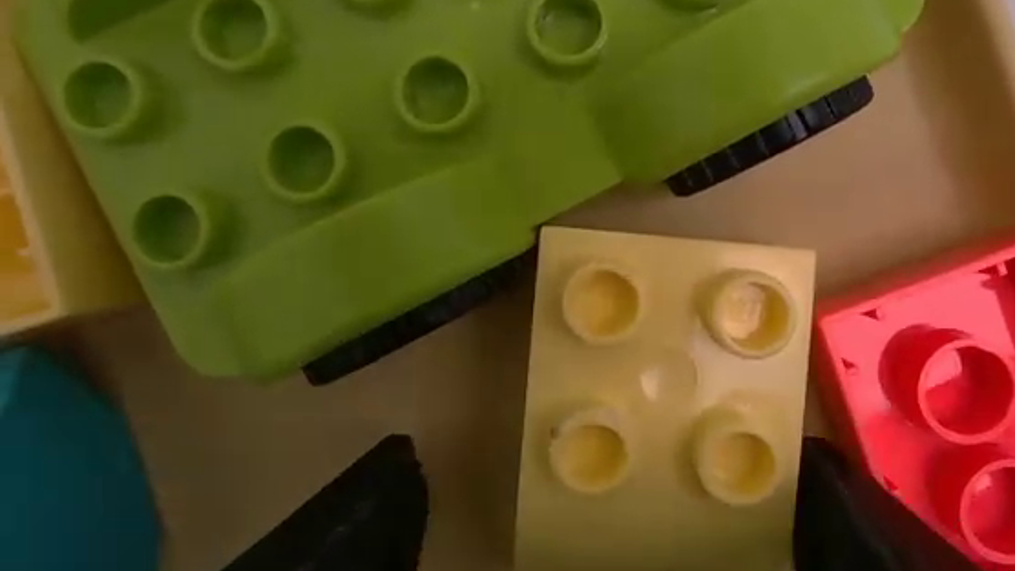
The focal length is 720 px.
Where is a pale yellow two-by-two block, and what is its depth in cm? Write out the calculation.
Position in the image: (670, 393)
Edge pixels: (526, 403), (803, 426)
Apparent span = √((803 − 526)² + (426 − 403)²) = 278 px
Real span ≈ 3.2 cm
Depth = focal length × real span / apparent span = 720 × 3.2 / 278 = 8.3 cm
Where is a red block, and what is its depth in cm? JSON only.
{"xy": [1004, 433], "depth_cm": 9.0}
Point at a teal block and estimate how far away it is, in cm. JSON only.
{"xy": [62, 506], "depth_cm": 8.5}
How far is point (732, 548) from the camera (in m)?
0.081
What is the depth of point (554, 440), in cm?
7.9
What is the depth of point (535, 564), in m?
0.083
